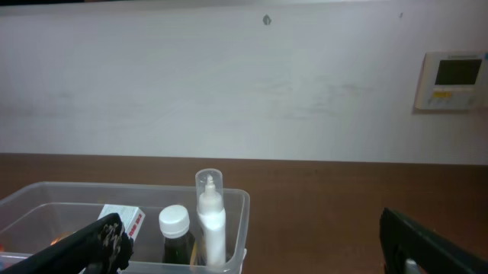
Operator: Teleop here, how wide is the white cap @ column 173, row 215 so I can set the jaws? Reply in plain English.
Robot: In reality, the white cap @ column 173, row 215 is 0.030 meters wide.
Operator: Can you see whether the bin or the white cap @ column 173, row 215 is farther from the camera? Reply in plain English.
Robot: Of the bin and the white cap @ column 173, row 215, the more distant from the viewpoint is the bin.
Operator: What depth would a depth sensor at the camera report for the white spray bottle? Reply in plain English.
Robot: The distance between the lens and the white spray bottle is 0.275 meters.
